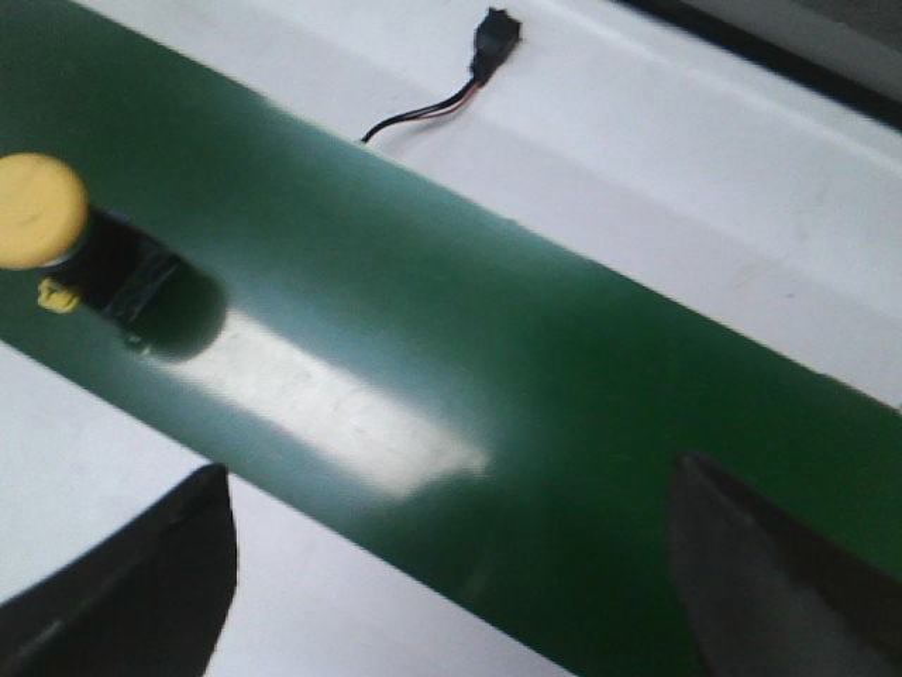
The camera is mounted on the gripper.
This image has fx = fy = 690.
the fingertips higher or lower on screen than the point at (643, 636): higher
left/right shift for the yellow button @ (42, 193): left by 127 millimeters
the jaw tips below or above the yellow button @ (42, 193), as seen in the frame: below
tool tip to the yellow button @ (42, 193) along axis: 115 millimeters
